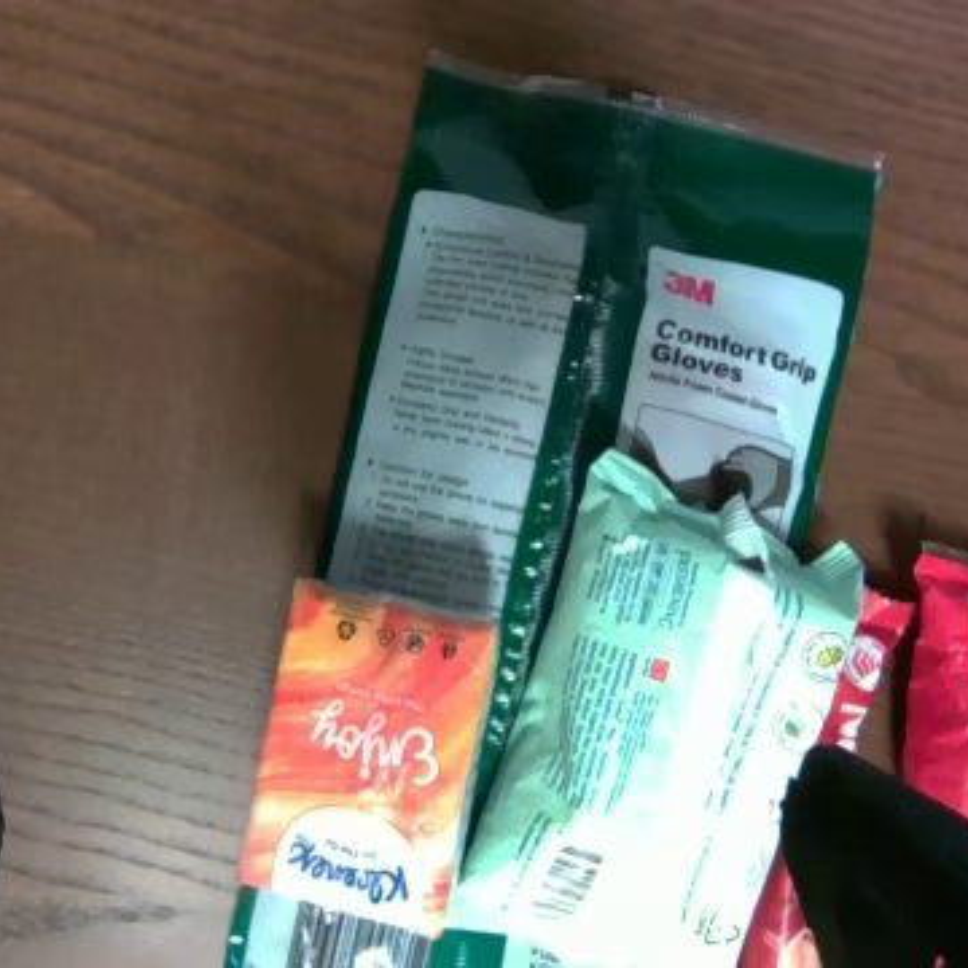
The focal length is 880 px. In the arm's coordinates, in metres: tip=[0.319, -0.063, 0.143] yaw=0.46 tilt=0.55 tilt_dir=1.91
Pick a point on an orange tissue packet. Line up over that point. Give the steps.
Orange tissue packet: pixel (375, 724)
Where the gripper would land: (347, 673)
Error right in the picture ≈ 0.007 m
Error up in the picture ≈ -0.011 m
Picture right, in the arm's axes = (cos(yaw), sin(yaw)) = (cos(0.46), sin(0.46)) = (0.896, 0.444)
Picture up, in the arm's axes = (-sin(yaw), cos(yaw)) = (-0.444, 0.896)
Move = error right × picture right + error up × picture up = 0.007 × (0.896, 0.444) + (-0.011) × (-0.444, 0.896) = (0.011, -0.007) m
Goal = tip + move = (0.319, -0.063) + (0.011, -0.007) = (0.330, -0.070) m
Distance to move = √(0.011² + (-0.007)²) = 0.013 m
Lined up already (within 0.02 m)? 0.013 < 0.02, so yes
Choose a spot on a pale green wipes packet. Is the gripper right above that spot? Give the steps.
Pale green wipes packet: pixel (697, 630)
Where the gripper would land: (347, 673)
Error right in the picture ≈ 0.084 m
Error up in the picture ≈ 0.011 m
Picture right, in the arm's axes = (cos(yaw), sin(yaw)) = (cos(0.46), sin(0.46)) = (0.896, 0.444)
Picture up, in the arm's axes = (-sin(yaw), cos(yaw)) = (-0.444, 0.896)
Move = error right × picture right + error up × picture up = 0.084 × (0.896, 0.444) + 0.011 × (-0.444, 0.896) = (0.070, 0.047) m
Goal = tip + move = (0.319, -0.063) + (0.070, 0.047) = (0.389, -0.016) m
Distance to move = √(0.070² + 0.047²) = 0.084 m
Lined up (within 0.02 m)? 0.084 ≥ 0.02, so no
